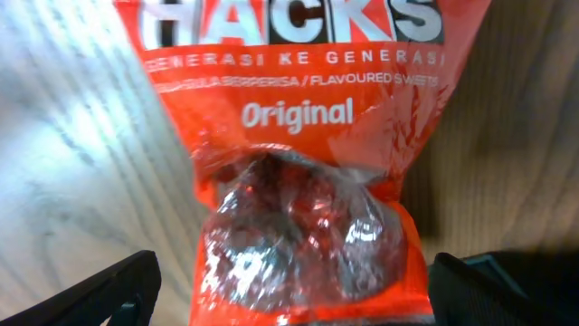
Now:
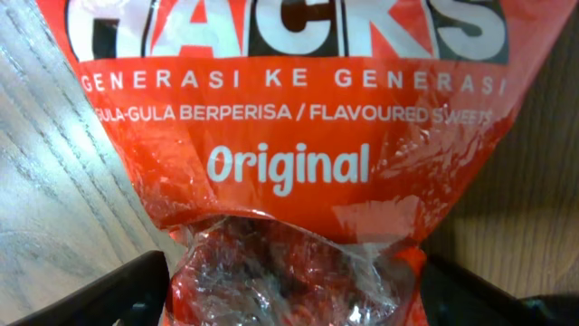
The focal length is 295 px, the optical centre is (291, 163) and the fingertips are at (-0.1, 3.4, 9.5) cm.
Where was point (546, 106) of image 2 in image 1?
[483, 83]
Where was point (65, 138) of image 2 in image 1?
[107, 110]
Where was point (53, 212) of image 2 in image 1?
[88, 176]
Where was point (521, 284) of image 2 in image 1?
[475, 242]
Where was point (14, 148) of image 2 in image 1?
[62, 117]
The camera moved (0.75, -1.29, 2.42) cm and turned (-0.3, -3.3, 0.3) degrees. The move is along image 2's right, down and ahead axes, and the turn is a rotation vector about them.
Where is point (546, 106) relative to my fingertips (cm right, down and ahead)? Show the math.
In image 1: (483, 83)
Lens distortion: small
With the camera's turn undone = (483, 83) rotated by (0.3, 3.3, -0.3) degrees = (508, 77)
Disparity in x = 508 - 546 = -38 px
Pixels from centre = 508 - 291 = 217 px
Depth = (focal length * move right - pixels from centre * move ahead) / disparity = (295 * 0.75 - 217 * 2.42) / (-38) = (221.25 - 525.14) / (-38) = -303.89 / (-38) = 8.0 cm
Right of the camera = (x - centre x) * depth / focal length = (546 - 291) * 8.0 / 295 = 6.9 cm
Down from the camera = (y - centre y) * depth / focal length = (106 - 163) * 8.0 / 295 = -1.5 cm
Offset = (right, down, depth) - fingertips = (6.9, -1.5, 8.0) - (-0.1, 3.4, 9.5) = (7.0, -4.9, -1.5) cm
Between the fingers? no
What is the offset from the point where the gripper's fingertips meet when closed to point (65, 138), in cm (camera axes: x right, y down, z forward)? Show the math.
In image 1: (107, 110)
Lens distortion: small
With the camera's turn undone = (107, 110) rotated by (0.3, 3.3, -0.3) degrees = (129, 111)
Disparity in x = 129 - 65 = 64 px
Pixels from centre = 129 - 291 = -162 px
Depth = (focal length * move right - pixels from centre * move ahead) / disparity = (295 * 0.75 - (-162) * 2.42) / 64 = (221.25 - (-392.04)) / 64 = 613.29 / 64 = 9.6 cm
Right of the camera = (x - centre x) * depth / focal length = (65 - 291) * 9.6 / 295 = -7.4 cm
Down from the camera = (y - centre y) * depth / focal length = (138 - 163) * 9.6 / 295 = -0.8 cm
Offset = (right, down, depth) - fingertips = (-7.4, -0.8, 9.6) - (-0.1, 3.4, 9.5) = (-7.3, -4.2, 0.1) cm
Between the fingers? no
